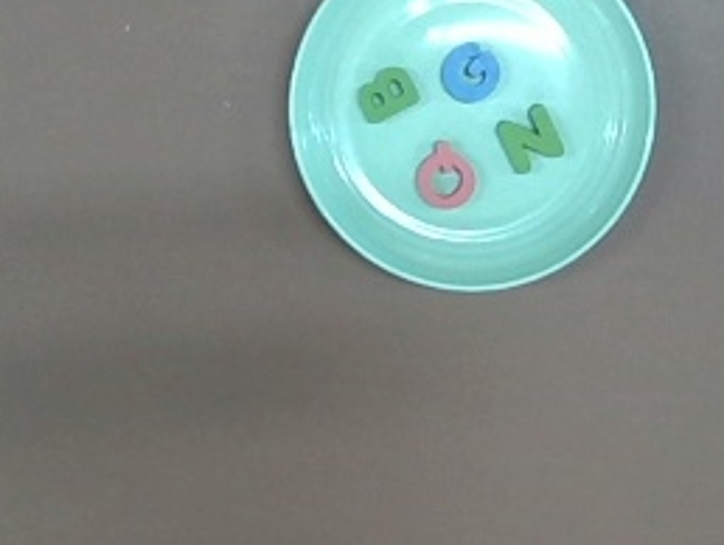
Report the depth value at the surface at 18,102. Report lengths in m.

~0.618 metres

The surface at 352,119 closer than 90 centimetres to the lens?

yes

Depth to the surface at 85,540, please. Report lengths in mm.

~667 millimetres

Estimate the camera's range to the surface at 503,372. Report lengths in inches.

~24.8 inches

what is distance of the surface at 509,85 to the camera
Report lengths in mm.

~594 millimetres

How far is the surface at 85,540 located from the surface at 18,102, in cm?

~26.2 centimetres

